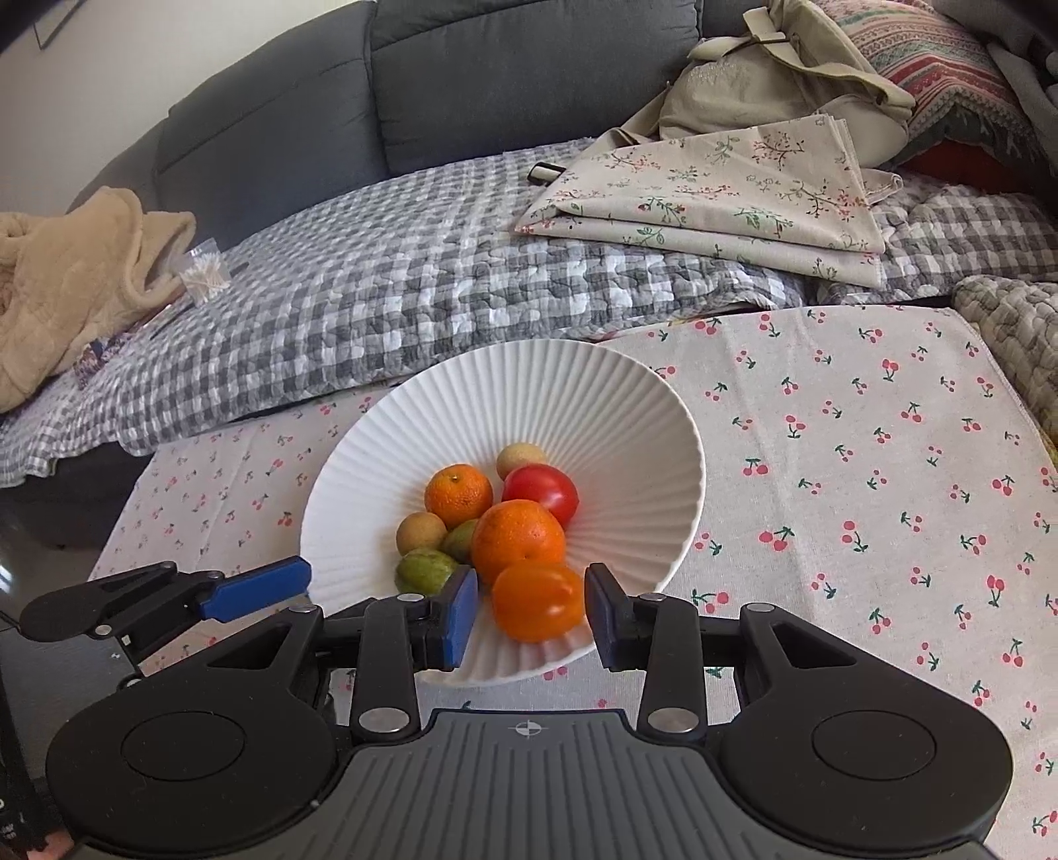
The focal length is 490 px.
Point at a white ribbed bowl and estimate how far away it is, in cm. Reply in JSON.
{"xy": [596, 397], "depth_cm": 27.7}
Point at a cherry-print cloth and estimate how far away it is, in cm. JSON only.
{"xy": [860, 464], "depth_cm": 23.1}
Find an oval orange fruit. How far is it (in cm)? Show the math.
Location: (539, 602)
Opposite edges: (532, 560), (542, 642)
Size in pixels = sqrt((542 - 532)**2 + (642 - 560)**2) = 83 px
Physical size ~ 3.2 cm
Depth = focal length * physical size / size in pixels = 490 * 3.2 / 83 = 18.9 cm
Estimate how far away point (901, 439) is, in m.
0.229
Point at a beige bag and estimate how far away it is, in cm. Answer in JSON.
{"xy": [781, 73], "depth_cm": 40.5}
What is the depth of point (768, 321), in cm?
29.9
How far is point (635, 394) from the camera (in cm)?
26.2
